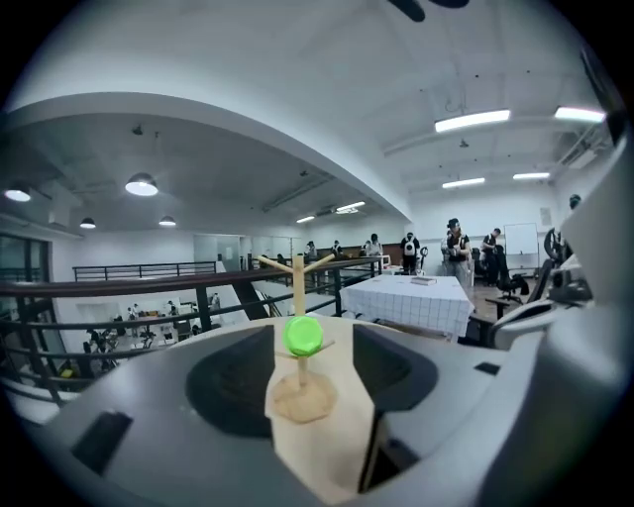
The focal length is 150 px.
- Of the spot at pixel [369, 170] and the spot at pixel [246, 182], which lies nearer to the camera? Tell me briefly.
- That's the spot at pixel [369, 170].
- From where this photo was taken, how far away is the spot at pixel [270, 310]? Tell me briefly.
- 4.89 m from the camera.
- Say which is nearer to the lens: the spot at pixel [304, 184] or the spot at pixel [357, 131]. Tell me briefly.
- That would be the spot at pixel [357, 131].
